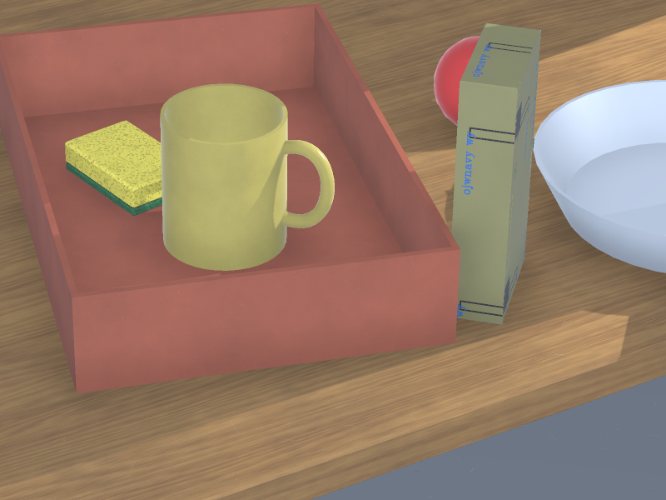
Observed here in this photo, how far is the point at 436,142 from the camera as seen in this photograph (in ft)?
6.008

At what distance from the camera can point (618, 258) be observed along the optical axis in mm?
1689

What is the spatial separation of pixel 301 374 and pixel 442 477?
1452mm

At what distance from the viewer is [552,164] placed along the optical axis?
1756 mm

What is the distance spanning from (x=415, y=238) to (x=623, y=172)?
0.731 ft

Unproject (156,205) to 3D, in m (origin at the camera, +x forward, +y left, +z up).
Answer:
(1.733, 0.130, 0.033)

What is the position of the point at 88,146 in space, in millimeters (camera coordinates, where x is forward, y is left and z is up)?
(1762, 184, 78)

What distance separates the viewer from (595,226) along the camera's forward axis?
1.671m

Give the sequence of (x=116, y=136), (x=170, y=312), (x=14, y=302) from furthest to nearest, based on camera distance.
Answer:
1. (x=116, y=136)
2. (x=14, y=302)
3. (x=170, y=312)

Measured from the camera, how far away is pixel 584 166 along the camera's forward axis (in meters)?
1.796

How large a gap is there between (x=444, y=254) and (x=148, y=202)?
0.274 metres

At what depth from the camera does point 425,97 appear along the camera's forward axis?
189.4 centimetres

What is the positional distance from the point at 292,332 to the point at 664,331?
261 millimetres

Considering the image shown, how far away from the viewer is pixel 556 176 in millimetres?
1754

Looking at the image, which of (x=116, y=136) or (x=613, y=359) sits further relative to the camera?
(x=116, y=136)

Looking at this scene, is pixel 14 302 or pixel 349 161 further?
pixel 349 161

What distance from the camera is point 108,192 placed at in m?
1.741
